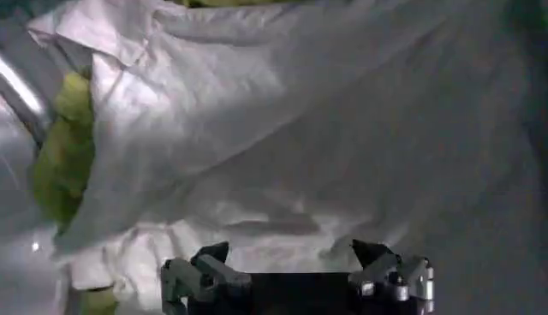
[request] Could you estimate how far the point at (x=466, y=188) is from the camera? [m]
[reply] 0.258
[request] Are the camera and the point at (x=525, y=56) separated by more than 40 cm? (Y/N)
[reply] N.
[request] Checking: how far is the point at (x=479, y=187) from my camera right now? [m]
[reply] 0.254
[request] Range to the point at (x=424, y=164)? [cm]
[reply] 27.3
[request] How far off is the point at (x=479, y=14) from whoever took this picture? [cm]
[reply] 27.1
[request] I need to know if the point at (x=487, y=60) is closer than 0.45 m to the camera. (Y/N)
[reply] Y.
